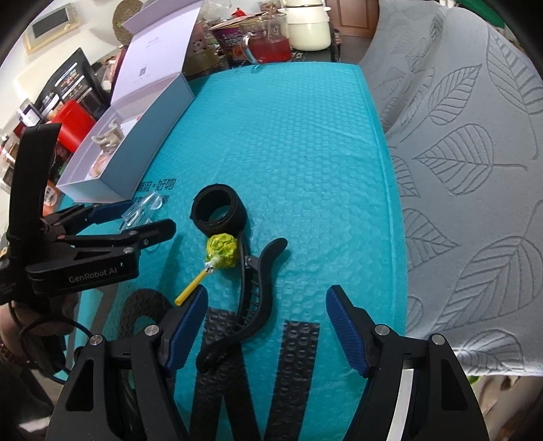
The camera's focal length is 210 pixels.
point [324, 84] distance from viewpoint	22.3 centimetres
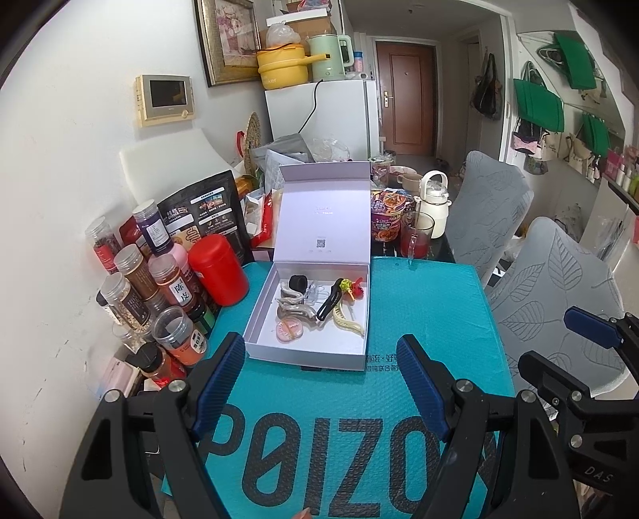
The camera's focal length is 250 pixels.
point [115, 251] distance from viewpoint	37.8 centimetres
